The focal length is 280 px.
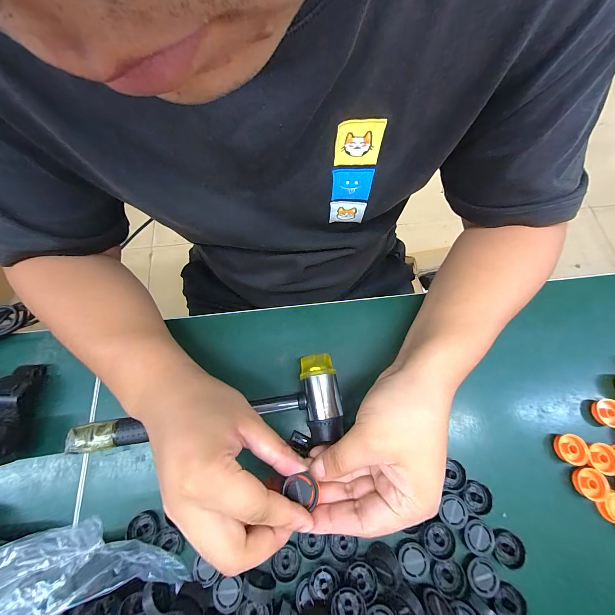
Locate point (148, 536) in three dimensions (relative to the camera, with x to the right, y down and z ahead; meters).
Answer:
(-0.137, 0.197, 0.236)

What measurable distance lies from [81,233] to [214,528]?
267mm

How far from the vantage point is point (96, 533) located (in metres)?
0.202

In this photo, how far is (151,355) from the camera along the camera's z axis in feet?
0.709

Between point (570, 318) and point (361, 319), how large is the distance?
239 millimetres

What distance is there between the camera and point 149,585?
0.213 metres

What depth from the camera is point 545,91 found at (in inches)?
6.80

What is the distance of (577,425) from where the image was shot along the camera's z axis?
266 mm

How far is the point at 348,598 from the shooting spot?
21.1 centimetres

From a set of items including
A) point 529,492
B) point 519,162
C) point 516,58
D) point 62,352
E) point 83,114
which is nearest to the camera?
point 516,58

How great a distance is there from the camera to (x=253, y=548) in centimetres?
16.3

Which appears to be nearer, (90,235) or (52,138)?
(52,138)

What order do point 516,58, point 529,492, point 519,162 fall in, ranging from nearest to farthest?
point 516,58 < point 519,162 < point 529,492

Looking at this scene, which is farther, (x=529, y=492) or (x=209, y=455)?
(x=529, y=492)

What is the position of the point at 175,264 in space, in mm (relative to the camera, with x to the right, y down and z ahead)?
(-264, -86, 547)

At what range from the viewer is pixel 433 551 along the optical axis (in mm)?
225

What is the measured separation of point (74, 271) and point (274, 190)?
19.4 centimetres

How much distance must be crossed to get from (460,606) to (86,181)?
45.8 cm

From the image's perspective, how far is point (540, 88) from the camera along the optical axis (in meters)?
0.170

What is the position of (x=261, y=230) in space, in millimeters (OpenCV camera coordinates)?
(-51, -85, 303)

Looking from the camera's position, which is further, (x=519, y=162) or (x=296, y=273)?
(x=296, y=273)

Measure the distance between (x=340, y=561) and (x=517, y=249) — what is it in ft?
1.010

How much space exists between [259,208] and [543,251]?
268 millimetres
